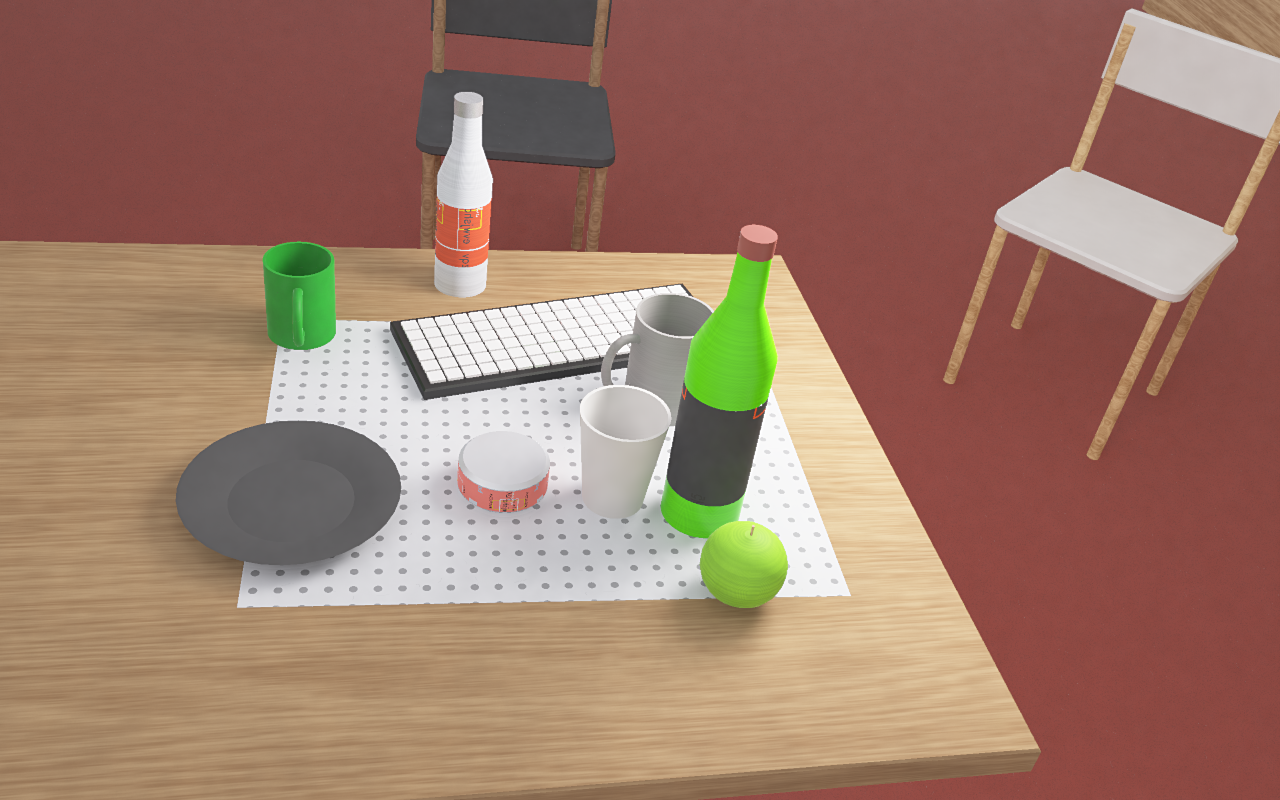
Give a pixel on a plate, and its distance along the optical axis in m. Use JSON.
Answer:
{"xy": [288, 492], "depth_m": 1.088}

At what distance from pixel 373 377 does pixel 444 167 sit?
24.6 centimetres

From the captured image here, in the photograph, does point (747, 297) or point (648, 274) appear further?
point (648, 274)

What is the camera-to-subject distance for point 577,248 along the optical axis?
3228 mm

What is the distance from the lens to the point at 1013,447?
9.088 feet

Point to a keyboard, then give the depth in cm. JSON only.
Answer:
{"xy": [518, 342], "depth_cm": 130.0}

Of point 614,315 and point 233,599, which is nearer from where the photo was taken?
point 233,599

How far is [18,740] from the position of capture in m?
0.857

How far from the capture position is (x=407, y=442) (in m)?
1.170

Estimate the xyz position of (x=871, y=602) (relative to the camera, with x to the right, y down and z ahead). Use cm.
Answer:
(20.7, 18.1, 107.8)

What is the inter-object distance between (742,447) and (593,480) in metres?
0.142

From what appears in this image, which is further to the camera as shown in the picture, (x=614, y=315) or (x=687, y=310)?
(x=614, y=315)

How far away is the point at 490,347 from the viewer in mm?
1285

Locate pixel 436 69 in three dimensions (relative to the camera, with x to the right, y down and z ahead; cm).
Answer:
(-48.9, -79.5, 289.6)

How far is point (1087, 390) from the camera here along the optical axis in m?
3.002

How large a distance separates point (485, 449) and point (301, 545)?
18.9cm

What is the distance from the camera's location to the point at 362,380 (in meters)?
1.239

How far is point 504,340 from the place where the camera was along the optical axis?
129.9cm

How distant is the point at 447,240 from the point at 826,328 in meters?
1.863
